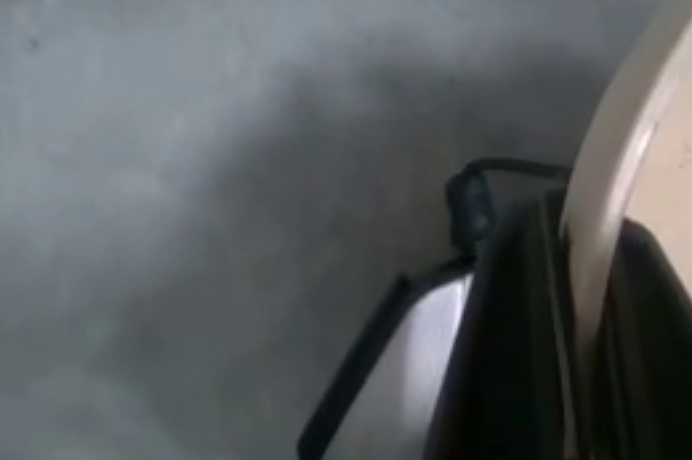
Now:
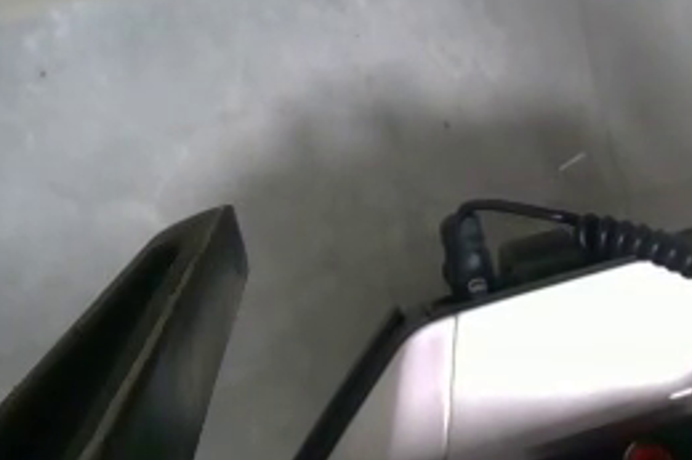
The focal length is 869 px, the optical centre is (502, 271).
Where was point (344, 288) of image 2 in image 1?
[352, 254]
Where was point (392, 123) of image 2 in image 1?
[395, 82]
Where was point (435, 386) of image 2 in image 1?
[442, 352]
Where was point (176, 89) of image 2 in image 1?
[172, 54]
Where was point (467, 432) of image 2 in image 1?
hidden
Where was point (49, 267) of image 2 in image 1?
[52, 241]
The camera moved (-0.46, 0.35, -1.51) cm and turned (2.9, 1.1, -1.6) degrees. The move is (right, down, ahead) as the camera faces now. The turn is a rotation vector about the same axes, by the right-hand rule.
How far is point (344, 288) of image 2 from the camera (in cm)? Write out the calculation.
Match in image 1: (352, 254)
Lens distortion: small
Without the rotation = (352, 254) rotated by (-2.9, -1.1, 1.6) degrees = (335, 294)
Disparity in x = 335 - 344 = -9 px, too small to triangulate
Depth by eye ≈ 69.0 cm
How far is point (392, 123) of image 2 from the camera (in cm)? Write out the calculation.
Match in image 1: (395, 82)
Lens distortion: small
Without the rotation = (395, 82) rotated by (-2.9, -1.1, 1.6) degrees = (384, 124)
Disparity in x = 384 - 392 = -8 px, too small to triangulate
Depth by eye ≈ 67.4 cm
